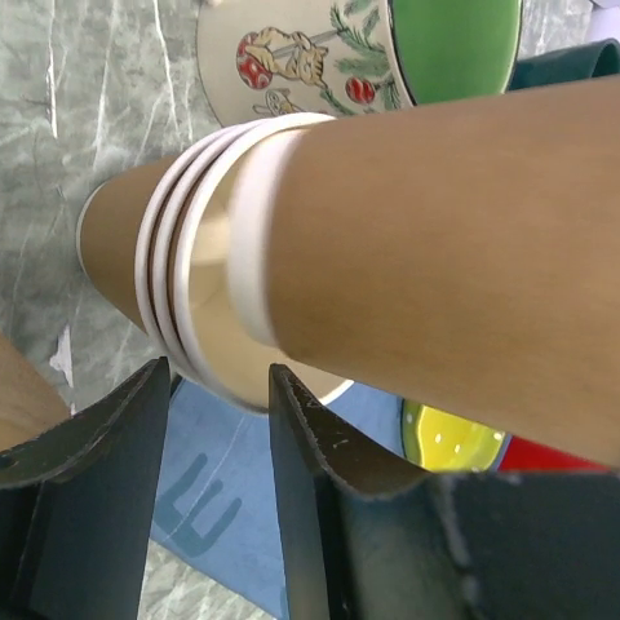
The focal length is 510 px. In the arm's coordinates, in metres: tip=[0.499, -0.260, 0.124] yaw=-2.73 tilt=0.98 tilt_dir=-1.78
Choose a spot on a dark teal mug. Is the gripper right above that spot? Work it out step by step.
Dark teal mug: at (598, 58)
Going straight down, the gripper lands at: (72, 326)
Error right in the picture: about 0.345 m
Error up in the picture: about 0.170 m
Picture right, in the arm's axes = (cos(yaw), sin(yaw)) = (cos(-2.73), sin(-2.73)) = (-0.916, -0.400)
Picture up, in the arm's axes = (-sin(yaw), cos(yaw)) = (0.400, -0.916)
Move = error right * picture right + error up * picture up = 0.345 * (-0.916, -0.400) + 0.170 * (0.400, -0.916) = (-0.248, -0.294) m
Goal = tip + move = (0.499, -0.260) + (-0.248, -0.294) = (0.251, -0.554) m
Distance to move = sqrt((-0.248)^2 + (-0.294)^2) = 0.385 m
Lined up (within 0.02 m)? 0.385 >= 0.02, so no
